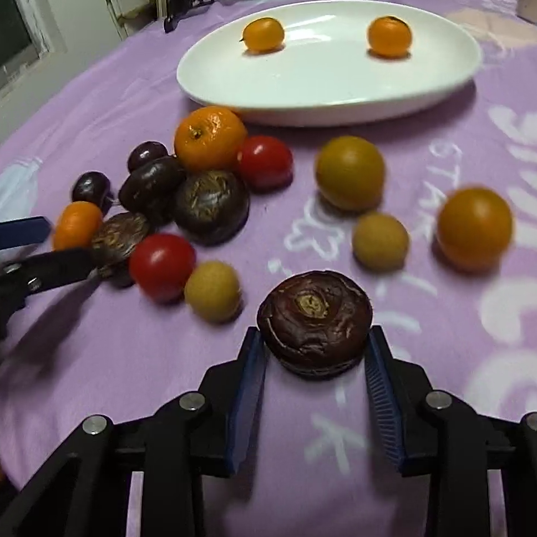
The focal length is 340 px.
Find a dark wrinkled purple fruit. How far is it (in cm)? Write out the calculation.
Location: (314, 322)
Edge pixels: (282, 282), (354, 364)
Size in the image = √((354 - 282)² + (364 - 282)²) = 109 px
Physical size ≈ 4.0 cm
Distance from the camera = focal length × physical size / size in the image = 340 × 4.0 / 109 = 12.5 cm
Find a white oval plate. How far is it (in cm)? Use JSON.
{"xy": [326, 79], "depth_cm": 25.2}
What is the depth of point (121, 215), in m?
0.162
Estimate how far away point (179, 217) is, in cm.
16.3
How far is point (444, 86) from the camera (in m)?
0.180
